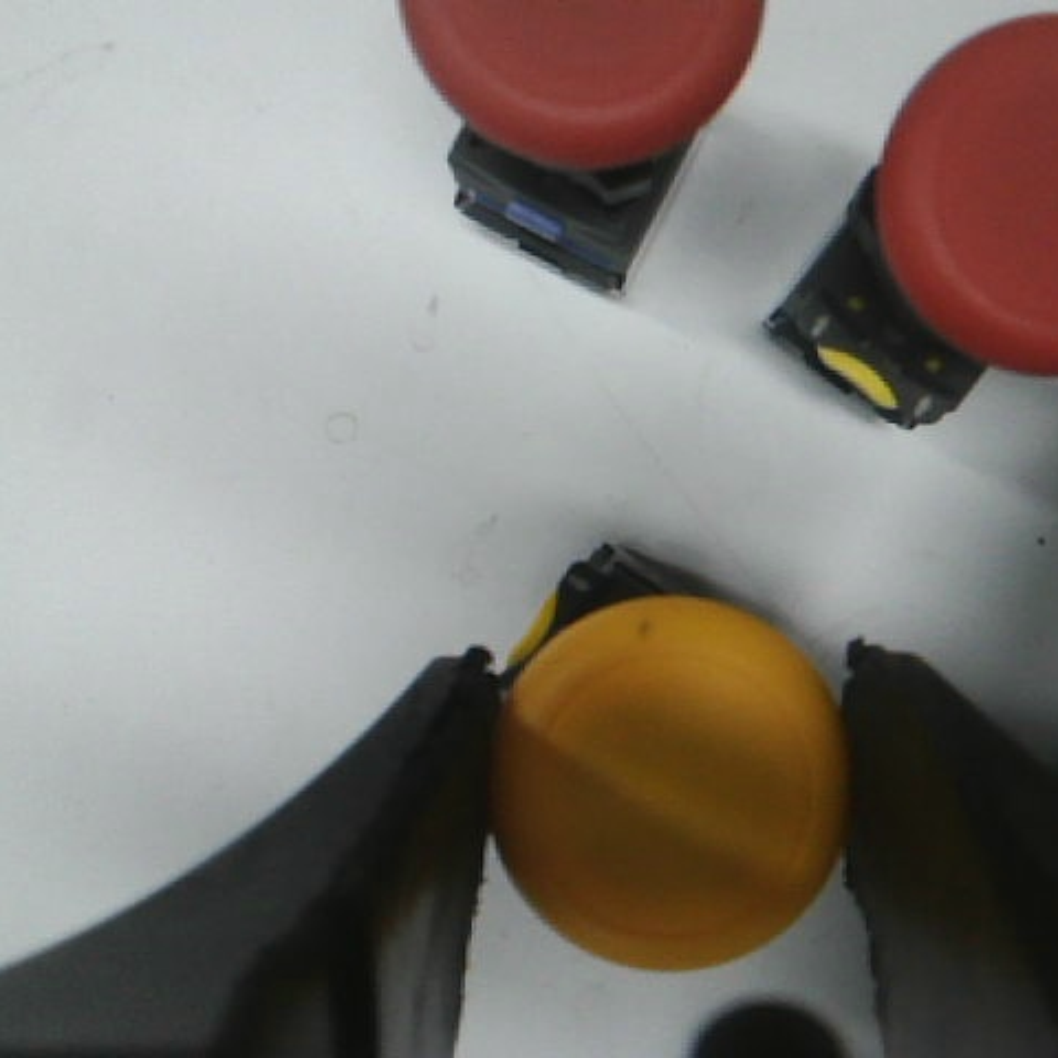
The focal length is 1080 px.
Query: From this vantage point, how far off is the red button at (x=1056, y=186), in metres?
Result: Depth: 0.115 m.
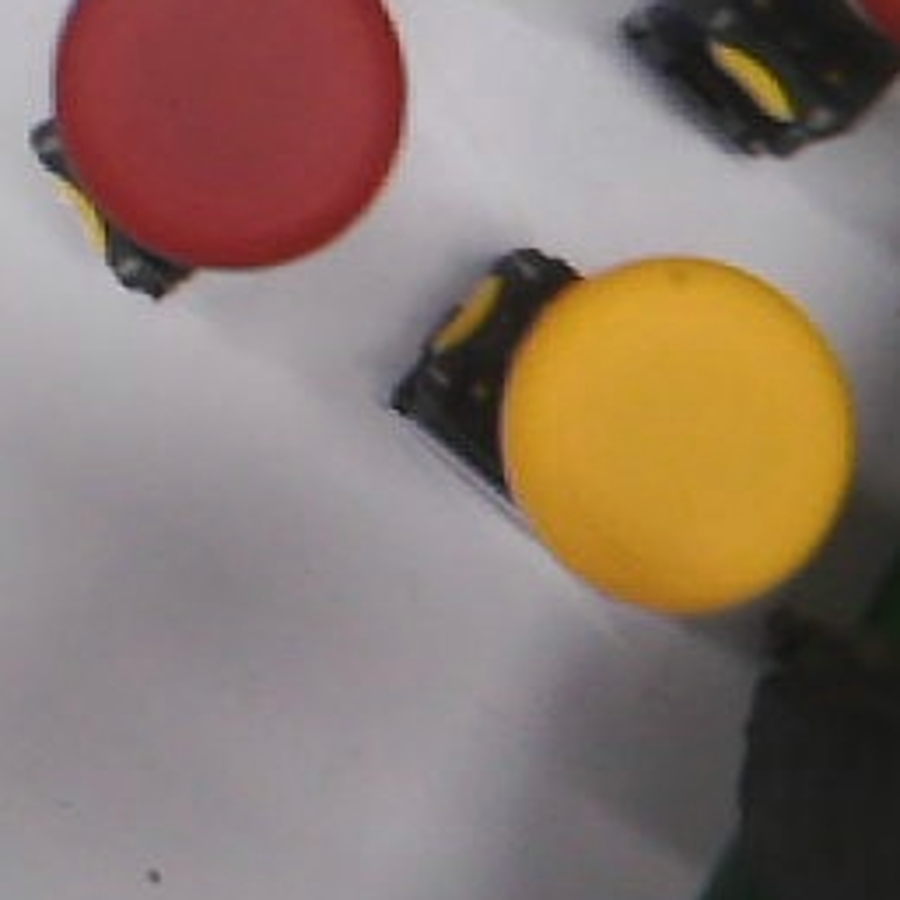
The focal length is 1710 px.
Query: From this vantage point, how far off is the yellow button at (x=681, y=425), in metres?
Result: Depth: 0.188 m.
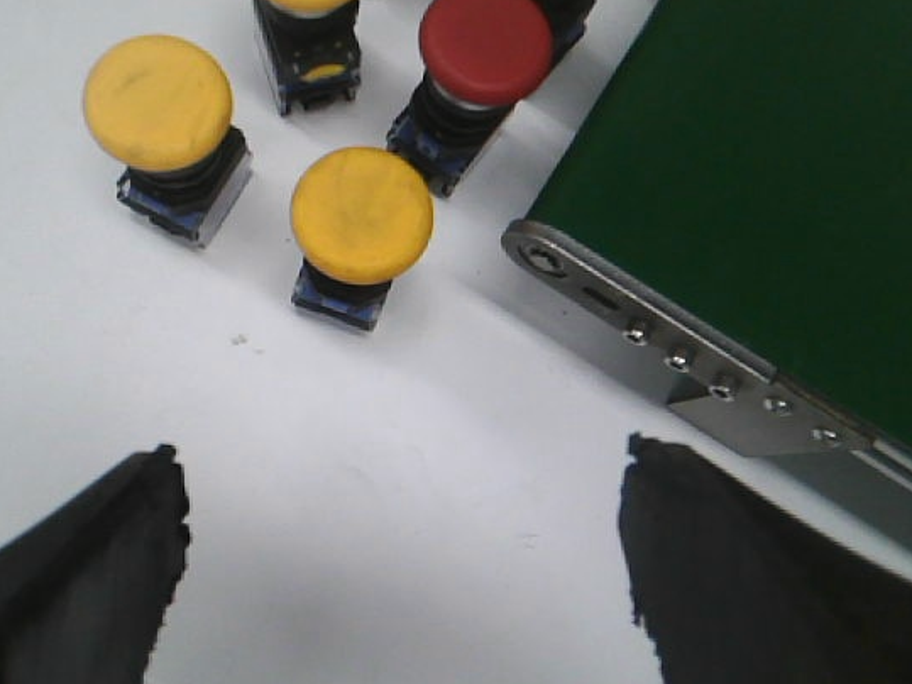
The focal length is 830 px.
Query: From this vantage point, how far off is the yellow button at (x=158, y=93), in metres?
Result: Depth: 0.219 m.
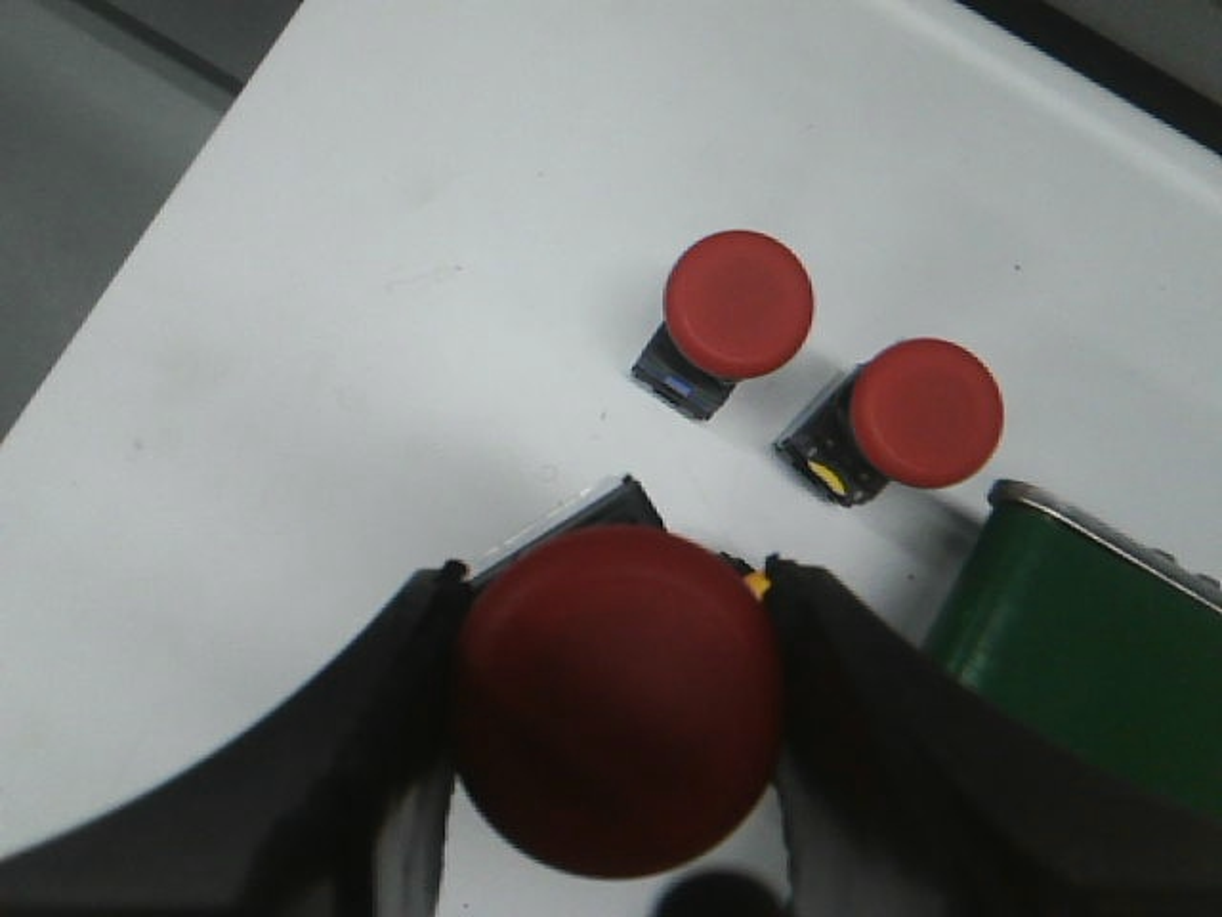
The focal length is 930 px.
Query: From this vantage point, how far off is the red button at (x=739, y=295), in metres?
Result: Depth: 0.234 m.
